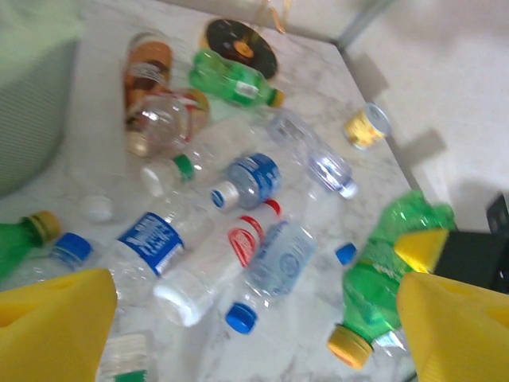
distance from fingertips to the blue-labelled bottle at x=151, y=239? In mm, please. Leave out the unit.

226

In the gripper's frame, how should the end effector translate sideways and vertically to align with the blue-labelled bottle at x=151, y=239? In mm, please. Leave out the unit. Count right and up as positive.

(-102, -115)

